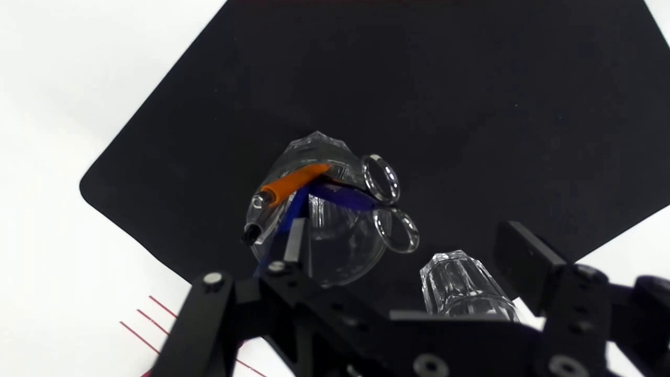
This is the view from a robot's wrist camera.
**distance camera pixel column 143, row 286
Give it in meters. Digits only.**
0.363

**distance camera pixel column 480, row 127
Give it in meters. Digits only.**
0.291

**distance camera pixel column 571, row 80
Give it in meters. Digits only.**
0.276

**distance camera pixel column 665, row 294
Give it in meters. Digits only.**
0.107

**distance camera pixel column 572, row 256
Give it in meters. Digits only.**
0.337

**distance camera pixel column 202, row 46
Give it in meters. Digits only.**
0.271

